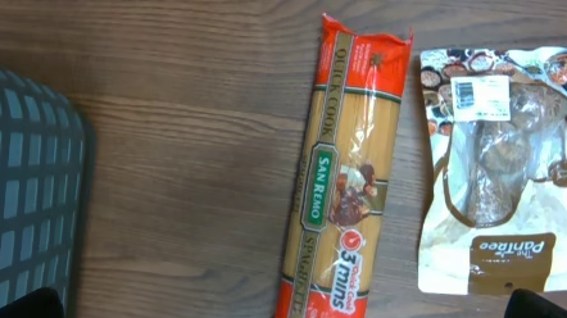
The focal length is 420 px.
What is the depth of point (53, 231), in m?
0.35
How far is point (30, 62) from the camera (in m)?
0.44
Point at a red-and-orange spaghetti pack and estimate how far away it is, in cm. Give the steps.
Position in the image: (340, 198)
Endpoints: (296, 183), (386, 199)
Apparent size = √((386 - 296)² + (199 - 183)²) = 91 px
Real size ≈ 8.3 cm
Depth = focal length × real size / apparent size = 420 × 8.3 / 91 = 38.3 cm
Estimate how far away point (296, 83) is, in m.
0.41
